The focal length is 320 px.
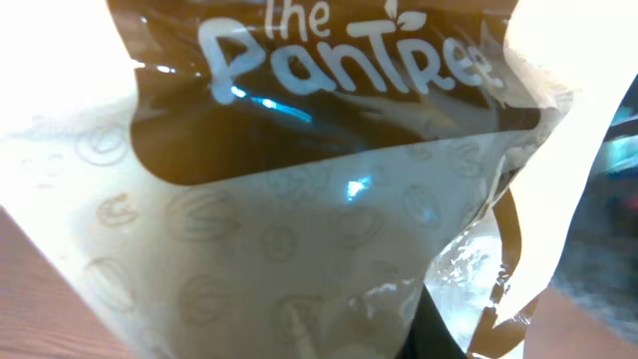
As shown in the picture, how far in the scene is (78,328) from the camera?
407mm

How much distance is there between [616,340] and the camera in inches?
13.99

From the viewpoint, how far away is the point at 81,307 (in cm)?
41.1

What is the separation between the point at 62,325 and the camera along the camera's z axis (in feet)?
1.342

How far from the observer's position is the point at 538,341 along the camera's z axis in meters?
0.361

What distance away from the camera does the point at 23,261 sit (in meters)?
0.420
